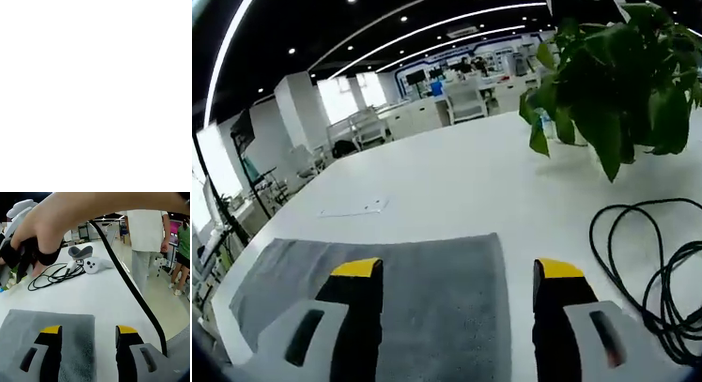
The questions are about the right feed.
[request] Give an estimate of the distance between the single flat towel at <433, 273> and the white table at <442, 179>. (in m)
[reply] about 0.263 meters
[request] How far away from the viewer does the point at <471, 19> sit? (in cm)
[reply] about 409.5 centimeters
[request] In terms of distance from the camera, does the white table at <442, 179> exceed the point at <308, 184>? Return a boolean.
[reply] false
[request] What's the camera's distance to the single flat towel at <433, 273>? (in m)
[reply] about 0.256 meters
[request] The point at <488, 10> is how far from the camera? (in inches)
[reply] about 129.8 inches
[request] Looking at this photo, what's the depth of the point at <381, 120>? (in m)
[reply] about 2.723 meters
